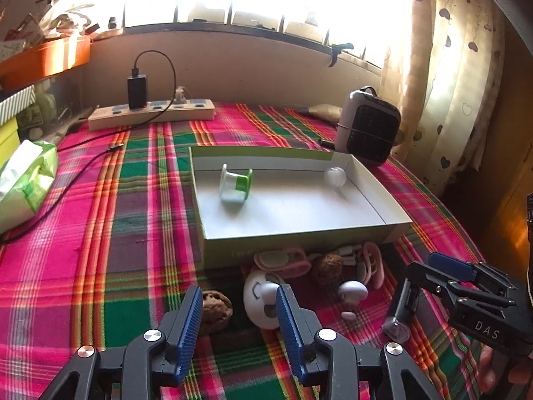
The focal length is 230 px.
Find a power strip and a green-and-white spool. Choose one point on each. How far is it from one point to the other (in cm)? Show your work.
Power strip: pixel (151, 112), depth: about 36.5 cm
Green-and-white spool: pixel (237, 182), depth: about 22.7 cm
Offset in the image plane: about 23.6 cm
Depth offset = 36.5 - 22.7 = 13.8 cm
Total distance = sqrt(offset in the image plane^2 + depth offset^2) = sqrt(23.6^2 + 13.8^2) = 27.3 cm
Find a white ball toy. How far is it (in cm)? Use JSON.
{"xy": [262, 300], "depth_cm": 14.7}
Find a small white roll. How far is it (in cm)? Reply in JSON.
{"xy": [335, 178], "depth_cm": 28.0}
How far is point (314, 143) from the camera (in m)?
0.406
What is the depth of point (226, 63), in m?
0.477
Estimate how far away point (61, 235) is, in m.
0.180
